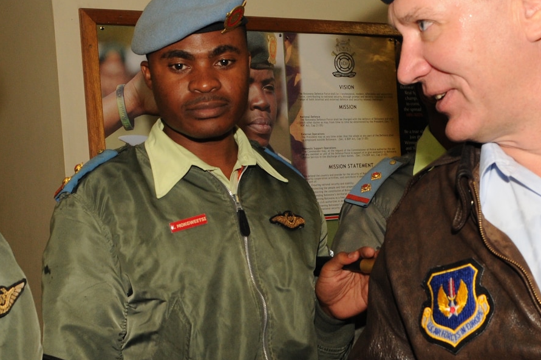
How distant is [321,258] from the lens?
85.8 inches

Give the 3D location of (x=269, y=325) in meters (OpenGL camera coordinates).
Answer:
(0.00, -0.37, -1.95)

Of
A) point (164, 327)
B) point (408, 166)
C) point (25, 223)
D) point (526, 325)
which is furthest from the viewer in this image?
point (25, 223)

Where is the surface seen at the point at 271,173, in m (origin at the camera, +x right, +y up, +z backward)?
(0.00, 0.02, -2.18)

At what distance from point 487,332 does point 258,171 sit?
109 cm

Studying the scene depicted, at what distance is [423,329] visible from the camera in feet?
4.29

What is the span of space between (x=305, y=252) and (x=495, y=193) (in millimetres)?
836

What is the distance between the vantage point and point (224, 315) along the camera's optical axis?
1.91 metres

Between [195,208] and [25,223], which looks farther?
[25,223]

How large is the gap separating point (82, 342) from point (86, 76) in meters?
1.22

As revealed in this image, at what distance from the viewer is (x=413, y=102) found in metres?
3.46

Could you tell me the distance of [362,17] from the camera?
3378 millimetres

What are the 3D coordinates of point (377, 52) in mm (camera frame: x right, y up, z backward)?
(464, 546, -3388)

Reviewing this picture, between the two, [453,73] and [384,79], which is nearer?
[453,73]

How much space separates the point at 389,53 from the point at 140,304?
6.39 ft

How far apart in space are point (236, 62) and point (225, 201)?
1.23 feet

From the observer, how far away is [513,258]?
3.93ft

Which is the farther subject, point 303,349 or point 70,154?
point 70,154

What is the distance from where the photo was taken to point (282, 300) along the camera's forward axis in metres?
1.98

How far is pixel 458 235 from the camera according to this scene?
1.31 meters

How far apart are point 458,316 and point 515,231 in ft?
0.58

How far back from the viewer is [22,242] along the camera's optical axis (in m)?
3.34

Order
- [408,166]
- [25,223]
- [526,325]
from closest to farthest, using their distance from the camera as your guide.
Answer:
[526,325] → [408,166] → [25,223]
